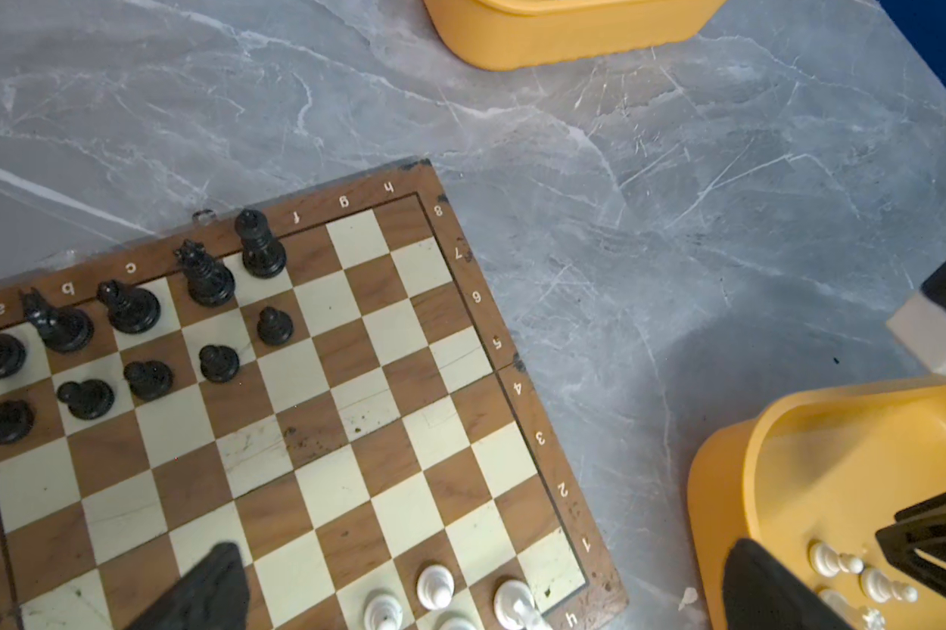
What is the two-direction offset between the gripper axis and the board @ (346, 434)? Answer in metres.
0.064m to the left, then 0.078m down
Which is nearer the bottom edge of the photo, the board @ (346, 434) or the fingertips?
the fingertips
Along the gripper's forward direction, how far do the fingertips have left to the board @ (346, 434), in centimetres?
12.1cm
